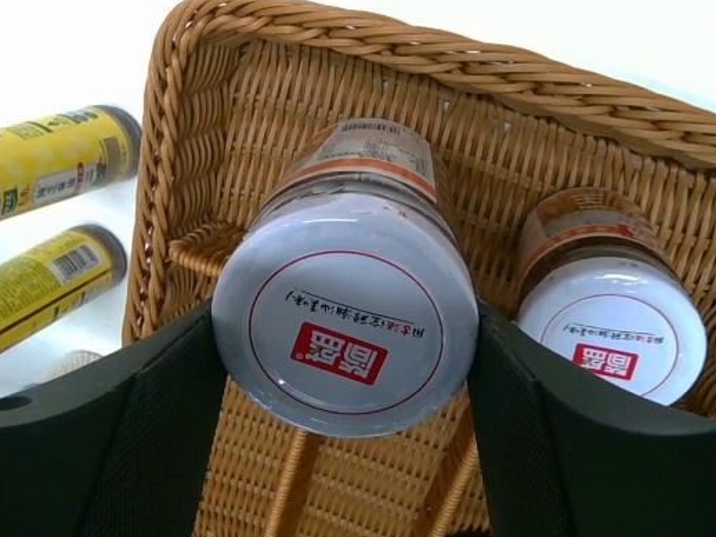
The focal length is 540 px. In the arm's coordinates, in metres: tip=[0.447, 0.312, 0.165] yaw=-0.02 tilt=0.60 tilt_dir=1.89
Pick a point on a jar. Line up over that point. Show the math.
Jar: at (346, 320)
Going straight down, the gripper lands at: (349, 305)
Error right in the picture ≈ 0.006 m
Error up in the picture ≈ 0.008 m (as if seen from straight overhead; perspective puts the point's pixel below the landing spot)
Picture right, in the arm's axes = (cos(yaw), sin(yaw)) = (cos(-0.02), sin(-0.02)) = (1.000, -0.020)
Picture up, in the arm's axes = (-sin(yaw), cos(yaw)) = (0.020, 1.000)
Move = error right × picture right + error up × picture up = 0.006 × (1.000, -0.020) + 0.008 × (0.020, 1.000) = (0.006, 0.008) m
Goal = tip + move = (0.447, 0.312) + (0.006, 0.008) = (0.453, 0.320) m
Length of the move = √(0.006² + 0.008²) = 0.010 m
Lined up already (within 0.02 m)? 0.010 < 0.02, so yes
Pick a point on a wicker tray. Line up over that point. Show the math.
Wicker tray: at (481, 72)
Going straight down, the gripper lands at: (349, 305)
Error right in the picture ≈ 0.028 m
Error up in the picture ≈ 0.061 m
Picture right, in the arm's axes = (cos(yaw), sin(yaw)) = (cos(-0.02), sin(-0.02)) = (1.000, -0.020)
Picture up, in the arm's axes = (-sin(yaw), cos(yaw)) = (0.020, 1.000)
Move = error right × picture right + error up × picture up = 0.028 × (1.000, -0.020) + 0.061 × (0.020, 1.000) = (0.029, 0.060) m
Goal = tip + move = (0.447, 0.312) + (0.029, 0.060) = (0.476, 0.372) m
Length of the move = √(0.029² + 0.060²) = 0.067 m
Lined up already (within 0.02 m)? 0.067 ≥ 0.02, so no
